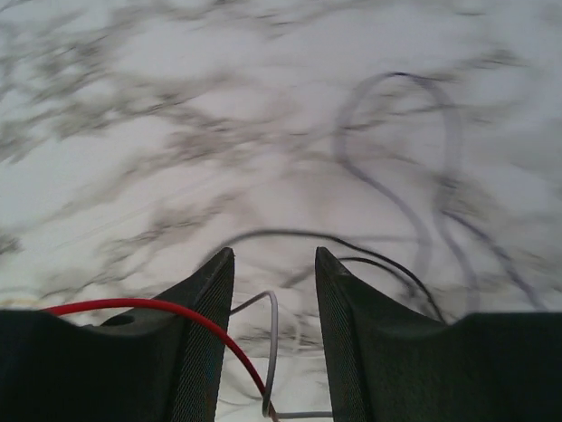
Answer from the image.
What depth does the camera see the point at (95,45) at, in millimeters? Return JSON. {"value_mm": 314}
What's the range from the camera to the point at (300,395), in millimeters? Return JSON. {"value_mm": 233}
From where the camera sits, does the point at (450,74) lie nearer than the point at (175,295)? Return JSON. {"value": false}
What's the range from the camera to the point at (521,188), in millimeters? Return JSON. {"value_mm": 225}
Tell me which of the point at (49,96) and the point at (197,321) sits nearer to the lens. Return JSON. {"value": "point at (197,321)"}
